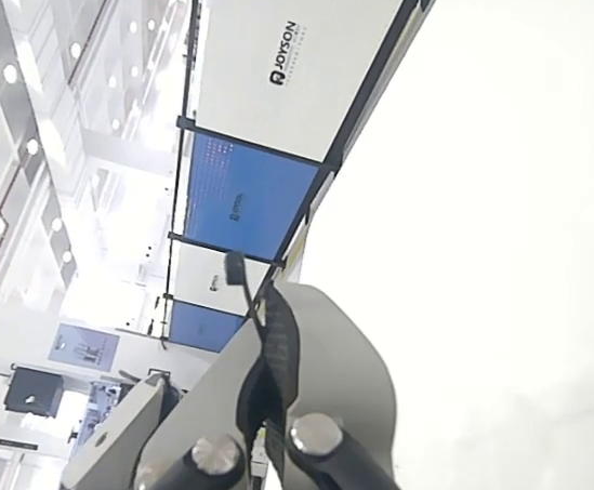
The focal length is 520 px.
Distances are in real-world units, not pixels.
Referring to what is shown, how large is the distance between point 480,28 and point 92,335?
5496 mm

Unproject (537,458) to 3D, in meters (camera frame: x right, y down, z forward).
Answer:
(0.092, 0.081, 0.178)

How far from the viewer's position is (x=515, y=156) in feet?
0.848

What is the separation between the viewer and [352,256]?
1.555 ft

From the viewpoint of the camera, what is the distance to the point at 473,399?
0.226m

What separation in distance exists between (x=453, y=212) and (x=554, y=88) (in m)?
0.083

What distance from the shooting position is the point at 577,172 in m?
0.212

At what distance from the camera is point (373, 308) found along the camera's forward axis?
38.3 cm

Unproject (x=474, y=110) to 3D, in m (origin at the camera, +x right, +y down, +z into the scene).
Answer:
(0.108, -0.076, 0.318)

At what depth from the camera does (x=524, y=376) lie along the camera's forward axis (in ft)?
0.655

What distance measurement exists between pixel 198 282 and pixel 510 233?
420.3cm

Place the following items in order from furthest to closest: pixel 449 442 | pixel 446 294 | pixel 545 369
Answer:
pixel 446 294, pixel 449 442, pixel 545 369

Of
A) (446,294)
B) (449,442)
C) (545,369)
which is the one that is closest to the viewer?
(545,369)

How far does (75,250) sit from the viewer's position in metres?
6.838

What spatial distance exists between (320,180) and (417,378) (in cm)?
296.6

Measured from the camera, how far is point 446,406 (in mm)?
246

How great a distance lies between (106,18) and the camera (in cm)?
758.7

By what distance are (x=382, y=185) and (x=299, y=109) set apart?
8.092 ft

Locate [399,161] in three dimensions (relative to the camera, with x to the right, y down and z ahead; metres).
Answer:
(0.085, -0.062, 0.420)

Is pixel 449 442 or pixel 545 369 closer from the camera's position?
pixel 545 369

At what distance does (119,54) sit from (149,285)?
3.411 m
